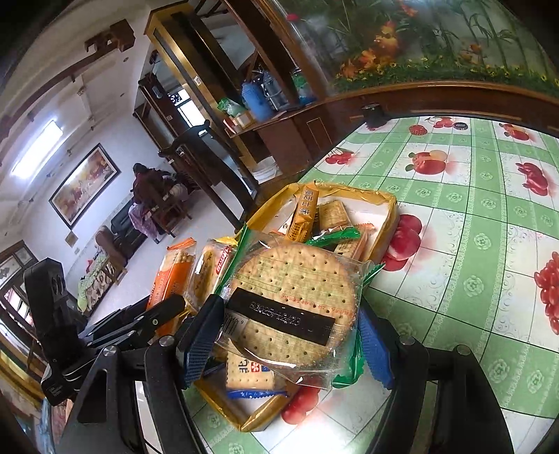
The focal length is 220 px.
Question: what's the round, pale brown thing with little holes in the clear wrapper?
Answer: it looks like a big round biscuit or cracker in a see-through packet.

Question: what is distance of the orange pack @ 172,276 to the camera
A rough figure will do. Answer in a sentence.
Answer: That's 19 centimetres.

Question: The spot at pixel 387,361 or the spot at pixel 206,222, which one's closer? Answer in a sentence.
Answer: The spot at pixel 387,361 is nearer.

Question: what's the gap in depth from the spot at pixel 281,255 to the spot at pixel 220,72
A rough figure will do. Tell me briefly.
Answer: 144 centimetres, approximately.

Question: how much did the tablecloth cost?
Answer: can't tell from the photo.

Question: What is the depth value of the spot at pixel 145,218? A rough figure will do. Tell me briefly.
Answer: Roughly 266 centimetres.

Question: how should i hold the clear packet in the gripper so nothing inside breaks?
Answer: grip it gently by the sides and don't squeeze hard, since what's inside could crumble.

